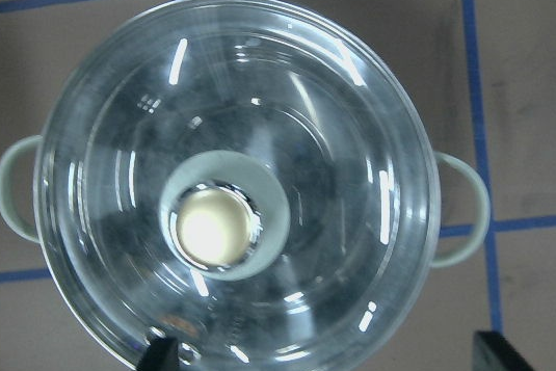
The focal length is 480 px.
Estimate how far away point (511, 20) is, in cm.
40.9
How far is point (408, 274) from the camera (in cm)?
29.7
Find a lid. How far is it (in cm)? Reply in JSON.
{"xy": [280, 199], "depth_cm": 27.9}
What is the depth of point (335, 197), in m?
0.34
